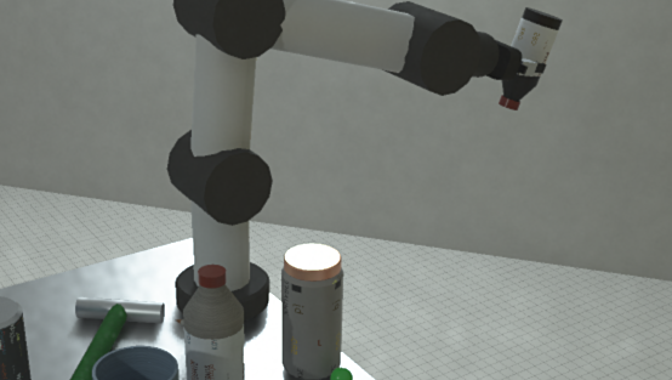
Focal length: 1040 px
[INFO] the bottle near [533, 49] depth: 1.49 m
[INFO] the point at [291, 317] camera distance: 1.18 m
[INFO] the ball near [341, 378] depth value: 1.18 m
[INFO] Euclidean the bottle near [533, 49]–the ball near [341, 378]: 0.58 m
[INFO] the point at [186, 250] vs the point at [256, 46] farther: the point at [186, 250]
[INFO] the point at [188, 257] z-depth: 1.48 m
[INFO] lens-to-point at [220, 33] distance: 1.17 m
